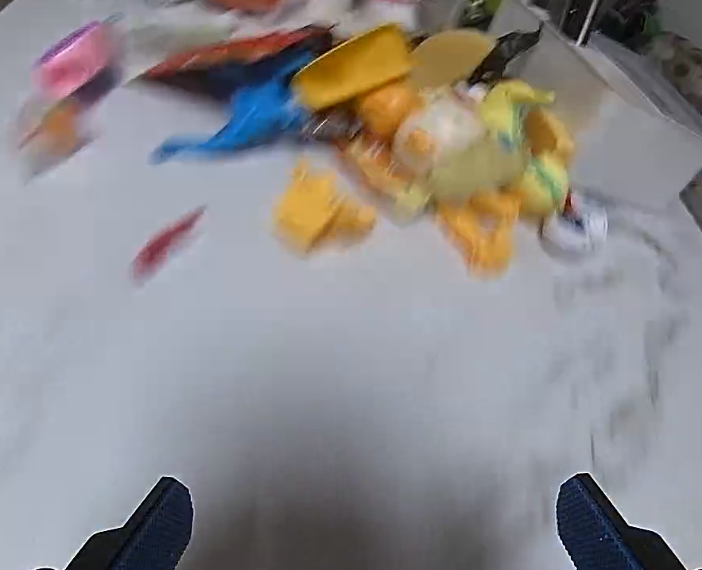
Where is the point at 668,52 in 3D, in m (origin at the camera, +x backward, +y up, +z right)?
(-1.403, 0.925, 1.152)

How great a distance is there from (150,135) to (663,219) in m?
0.478

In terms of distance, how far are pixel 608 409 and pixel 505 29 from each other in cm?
40.8

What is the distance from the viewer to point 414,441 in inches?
8.27

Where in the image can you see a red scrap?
[168,243]

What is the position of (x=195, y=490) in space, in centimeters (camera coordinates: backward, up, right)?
(-17.2, -7.9, -6.2)

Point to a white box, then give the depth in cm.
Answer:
(629, 124), 33.9 cm

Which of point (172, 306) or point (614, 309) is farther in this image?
point (614, 309)

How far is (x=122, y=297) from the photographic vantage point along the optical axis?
21.8 centimetres

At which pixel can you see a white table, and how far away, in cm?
[295, 354], 22.4 cm

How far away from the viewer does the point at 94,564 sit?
0.069 metres

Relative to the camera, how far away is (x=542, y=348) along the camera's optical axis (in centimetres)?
26.8

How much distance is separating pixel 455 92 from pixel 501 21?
201mm

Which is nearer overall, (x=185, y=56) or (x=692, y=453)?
(x=692, y=453)

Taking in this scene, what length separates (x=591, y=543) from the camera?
8.1cm

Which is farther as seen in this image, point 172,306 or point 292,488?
point 172,306

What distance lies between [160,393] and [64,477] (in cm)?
5.6

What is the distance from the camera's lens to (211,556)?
0.157 meters

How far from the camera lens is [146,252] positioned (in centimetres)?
23.9

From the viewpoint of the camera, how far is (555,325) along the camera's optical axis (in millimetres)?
282
